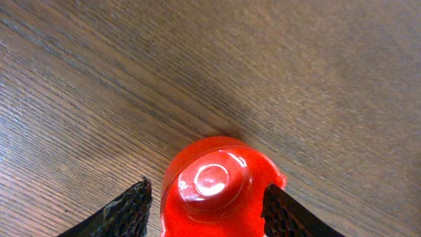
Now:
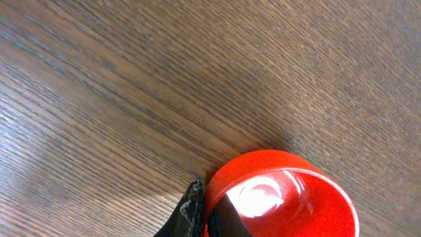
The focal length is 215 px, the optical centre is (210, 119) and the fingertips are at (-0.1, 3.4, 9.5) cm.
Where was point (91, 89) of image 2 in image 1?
[105, 85]
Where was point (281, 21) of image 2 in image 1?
[262, 28]
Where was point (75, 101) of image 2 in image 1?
[92, 94]
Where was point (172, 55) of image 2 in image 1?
[171, 57]
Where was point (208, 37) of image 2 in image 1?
[201, 42]
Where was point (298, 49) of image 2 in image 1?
[276, 51]
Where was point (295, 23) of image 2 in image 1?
[273, 30]
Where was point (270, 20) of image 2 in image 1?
[252, 27]
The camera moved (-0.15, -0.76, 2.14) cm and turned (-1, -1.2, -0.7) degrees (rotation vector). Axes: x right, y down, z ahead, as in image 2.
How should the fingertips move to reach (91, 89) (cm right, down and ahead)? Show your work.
In image 1: (105, 85)
Lens distortion: small
With the camera's turn undone = (105, 85) rotated by (1, 1.2, 0.7) degrees = (111, 80)
Parallax in x = 111 - 91 = 20 px
Pixels from centre = 111 - 210 = -99 px
Depth = (focal length × move right - pixels from centre × move ahead) / parallax = (215 × (-0.15) - (-99) × 2.14) / 20 = (-32.25 - (-211.86)) / 20 = 179.61 / 20 = 9.0 cm
Right of the camera = (x - centre x) × depth / focal length = (91 - 210) × 9.0 / 215 = -5.0 cm
Down from the camera = (y - centre y) × depth / focal length = (89 - 119) × 9.0 / 215 = -1.3 cm
From the fingertips = (right, down, depth) - fingertips = (-5.0, -1.3, 9.0) - (-0.1, 3.4, 9.5) = (-4.9, -4.7, -0.5) cm
Between the fingers? no
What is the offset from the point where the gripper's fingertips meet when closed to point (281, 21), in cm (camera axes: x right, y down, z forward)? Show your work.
In image 1: (262, 28)
Lens distortion: small, but the shift is too small to rely on once the turn is undone
Depth ≈ 11.0 cm
Right of the camera = (x - centre x) × depth / focal length = (281 - 210) × 11.0 / 215 = 3.6 cm
Down from the camera = (y - centre y) × depth / focal length = (21 - 119) × 11.0 / 215 = -5.0 cm
From the fingertips = (right, down, depth) - fingertips = (3.6, -5.0, 11.0) - (-0.1, 3.4, 9.5) = (3.7, -8.4, 1.5) cm
Between the fingers? no
